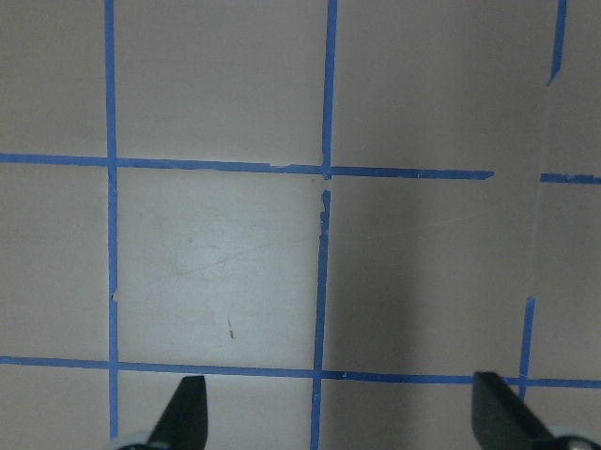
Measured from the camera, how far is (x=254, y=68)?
471mm

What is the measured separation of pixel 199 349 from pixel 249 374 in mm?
66

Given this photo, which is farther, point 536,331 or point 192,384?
point 536,331

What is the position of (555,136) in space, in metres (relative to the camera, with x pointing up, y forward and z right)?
(0.099, 0.474, 0.275)

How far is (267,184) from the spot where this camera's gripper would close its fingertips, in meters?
0.346

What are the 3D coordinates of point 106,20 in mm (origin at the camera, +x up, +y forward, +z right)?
(222, 466, -211)

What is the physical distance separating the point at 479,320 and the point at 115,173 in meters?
0.446

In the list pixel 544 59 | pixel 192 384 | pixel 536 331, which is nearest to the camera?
pixel 192 384

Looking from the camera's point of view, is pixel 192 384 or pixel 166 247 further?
pixel 166 247

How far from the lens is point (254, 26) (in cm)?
46.5

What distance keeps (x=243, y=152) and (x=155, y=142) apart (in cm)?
9.8

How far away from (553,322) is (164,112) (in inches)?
19.65

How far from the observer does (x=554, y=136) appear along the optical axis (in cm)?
47.4

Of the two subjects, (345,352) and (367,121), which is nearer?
(367,121)

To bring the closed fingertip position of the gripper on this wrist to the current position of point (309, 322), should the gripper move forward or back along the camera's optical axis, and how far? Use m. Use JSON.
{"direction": "forward", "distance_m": 0.344}

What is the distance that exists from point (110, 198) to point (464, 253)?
0.404 meters

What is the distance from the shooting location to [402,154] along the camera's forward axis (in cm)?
47.9

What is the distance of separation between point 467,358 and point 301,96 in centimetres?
35.5

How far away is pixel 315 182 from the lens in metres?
0.485

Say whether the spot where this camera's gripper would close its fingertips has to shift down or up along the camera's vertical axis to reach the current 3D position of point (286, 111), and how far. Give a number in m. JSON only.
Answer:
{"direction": "up", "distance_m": 0.184}

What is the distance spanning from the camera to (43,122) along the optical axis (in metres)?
0.481

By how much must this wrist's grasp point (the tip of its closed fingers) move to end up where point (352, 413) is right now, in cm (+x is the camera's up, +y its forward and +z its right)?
(-16.5, 35.7, 4.6)

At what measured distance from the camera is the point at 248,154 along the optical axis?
0.482 metres

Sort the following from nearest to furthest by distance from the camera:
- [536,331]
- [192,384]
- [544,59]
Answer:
[192,384] < [544,59] < [536,331]

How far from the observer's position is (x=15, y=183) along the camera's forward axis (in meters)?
0.489

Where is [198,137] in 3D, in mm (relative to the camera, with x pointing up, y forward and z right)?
(99, 481, -115)

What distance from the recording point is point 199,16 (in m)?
0.465
